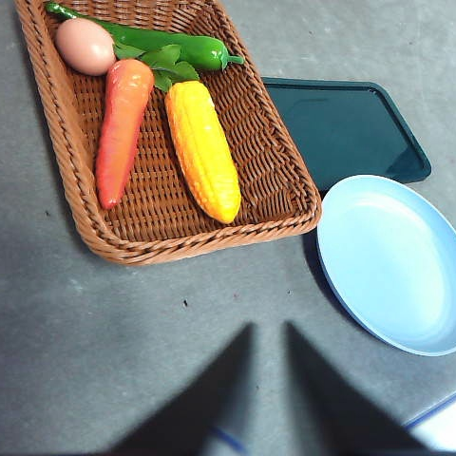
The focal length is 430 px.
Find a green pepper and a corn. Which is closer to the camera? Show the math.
Green pepper: pixel (207, 52), depth ≈ 41.6 cm
Corn: pixel (197, 130), depth ≈ 36.2 cm
Compare the depths: 36.2 < 41.6
Closer to the camera: corn
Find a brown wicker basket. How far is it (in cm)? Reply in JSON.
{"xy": [159, 225], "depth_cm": 35.4}
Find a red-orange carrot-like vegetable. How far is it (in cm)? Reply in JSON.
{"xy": [128, 76], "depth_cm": 36.4}
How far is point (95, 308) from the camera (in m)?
0.313
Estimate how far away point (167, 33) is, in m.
0.418
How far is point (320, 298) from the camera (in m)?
0.404
